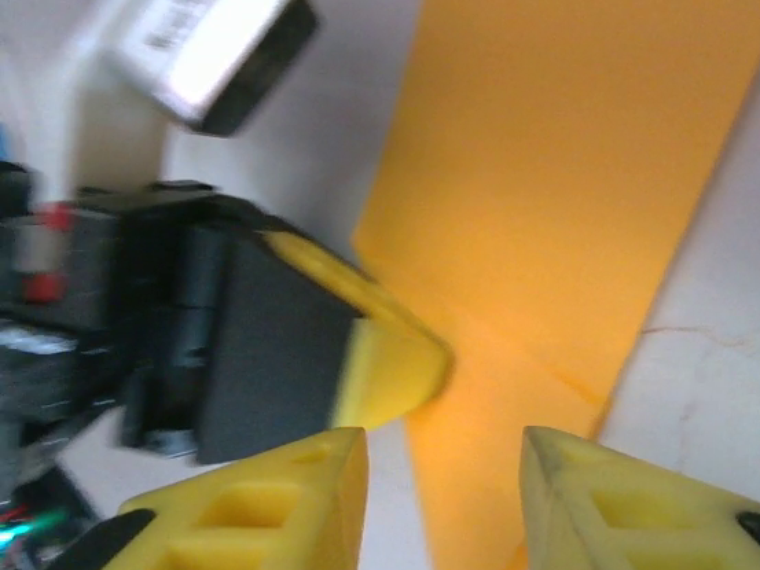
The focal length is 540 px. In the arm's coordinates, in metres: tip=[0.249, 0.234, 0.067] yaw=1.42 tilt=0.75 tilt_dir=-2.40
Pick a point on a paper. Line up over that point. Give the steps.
Paper: at (582, 69)
Spot straight below the gripper: (574, 385)
Offset right in the picture ≈ 0.002 m
Offset up in the picture ≈ 0.081 m
Picture right, in the arm's axes = (cos(yaw), sin(yaw)) = (cos(1.42), sin(1.42)) = (0.150, 0.989)
Picture up, in the arm's axes = (-sin(yaw), cos(yaw)) = (-0.989, 0.150)
Move = offset right × picture right + offset up × picture up = 0.002 × (0.150, 0.989) + 0.081 × (-0.989, 0.150) = (-0.080, 0.014) m
New position = tip + move = (0.249, 0.234) + (-0.080, 0.014) = (0.169, 0.248) m
Distance to move = √((-0.080)² + 0.014²) = 0.081 m
Lined up already (within 0.02 m)? 0.081 ≥ 0.02, so no
